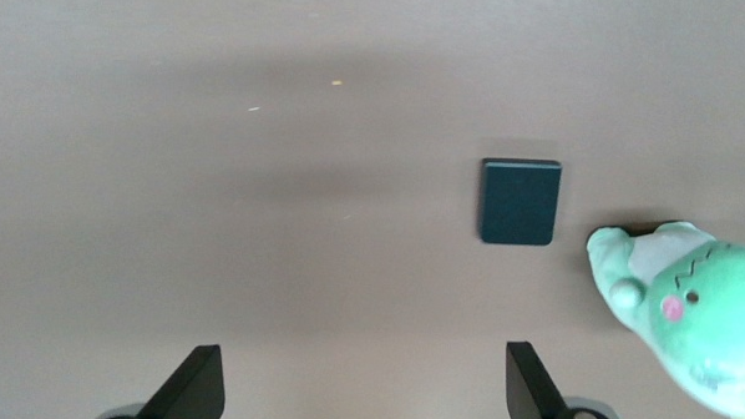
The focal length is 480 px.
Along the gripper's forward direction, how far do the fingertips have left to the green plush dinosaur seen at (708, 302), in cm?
14.7 centimeters

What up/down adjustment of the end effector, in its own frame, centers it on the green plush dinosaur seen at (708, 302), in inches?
1.6 inches down

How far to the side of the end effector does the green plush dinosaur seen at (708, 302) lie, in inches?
8.6 inches to the right

